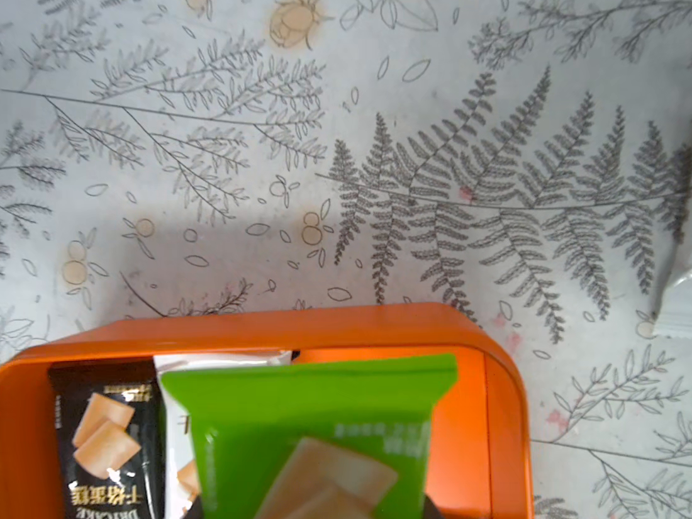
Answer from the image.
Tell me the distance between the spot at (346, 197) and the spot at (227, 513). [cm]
13.4 cm
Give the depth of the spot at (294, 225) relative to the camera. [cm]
18.5 cm
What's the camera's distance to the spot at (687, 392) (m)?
0.178 m
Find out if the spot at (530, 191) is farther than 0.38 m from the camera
no
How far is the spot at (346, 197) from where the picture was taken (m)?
0.183 m
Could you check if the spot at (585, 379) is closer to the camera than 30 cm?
yes
